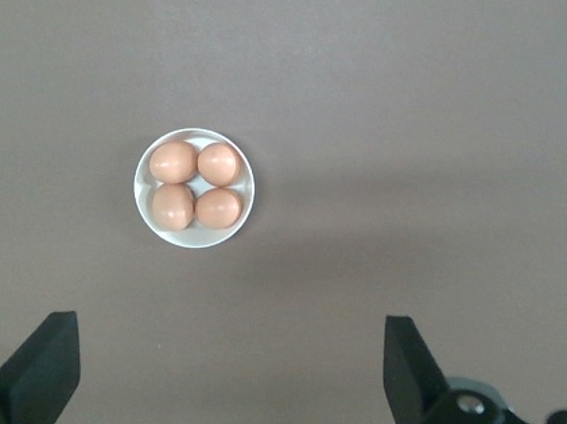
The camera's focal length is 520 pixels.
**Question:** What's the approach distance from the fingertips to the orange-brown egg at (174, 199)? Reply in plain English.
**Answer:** Around 0.351 m to go.

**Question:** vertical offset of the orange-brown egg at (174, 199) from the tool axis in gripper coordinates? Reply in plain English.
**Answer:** Move the gripper 0.042 m down.

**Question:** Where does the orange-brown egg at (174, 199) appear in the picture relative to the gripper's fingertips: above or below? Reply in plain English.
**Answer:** In the picture, the orange-brown egg at (174, 199) is above the gripper's fingertips.

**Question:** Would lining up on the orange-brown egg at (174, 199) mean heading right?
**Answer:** Nope

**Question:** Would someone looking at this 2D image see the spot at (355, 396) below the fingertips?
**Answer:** Yep.

